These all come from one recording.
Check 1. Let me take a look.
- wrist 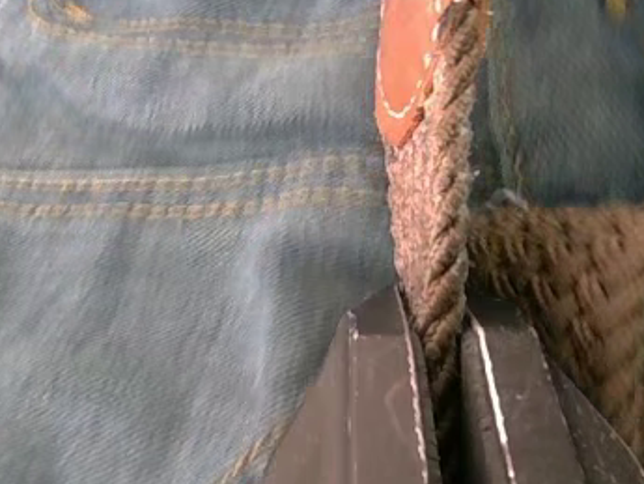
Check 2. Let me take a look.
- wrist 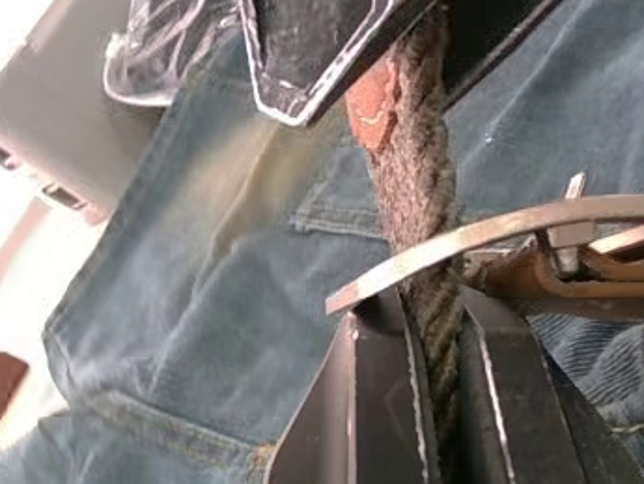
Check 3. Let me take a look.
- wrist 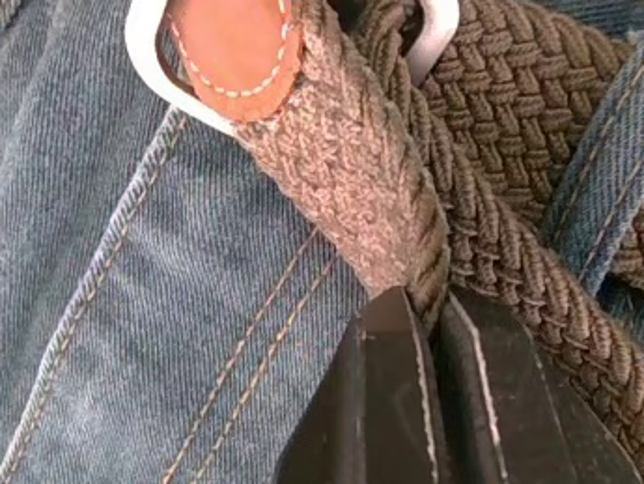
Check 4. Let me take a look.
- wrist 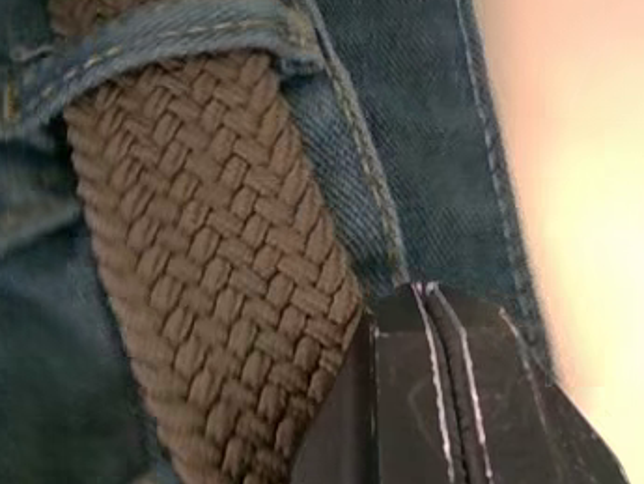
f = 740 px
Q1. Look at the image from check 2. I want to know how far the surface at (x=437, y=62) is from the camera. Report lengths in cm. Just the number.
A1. 8.4

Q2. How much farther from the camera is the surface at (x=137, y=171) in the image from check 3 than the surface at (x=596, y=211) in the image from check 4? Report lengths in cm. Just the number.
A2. 2.0

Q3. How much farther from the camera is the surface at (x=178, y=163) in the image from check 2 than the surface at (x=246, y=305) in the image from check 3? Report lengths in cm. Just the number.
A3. 27.4

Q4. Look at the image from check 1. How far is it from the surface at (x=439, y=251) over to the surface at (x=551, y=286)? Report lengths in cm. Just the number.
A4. 1.8

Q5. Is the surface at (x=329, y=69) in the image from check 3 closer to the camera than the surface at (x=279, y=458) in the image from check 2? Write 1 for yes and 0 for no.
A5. 0

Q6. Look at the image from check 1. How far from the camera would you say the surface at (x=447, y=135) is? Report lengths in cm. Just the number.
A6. 7.7

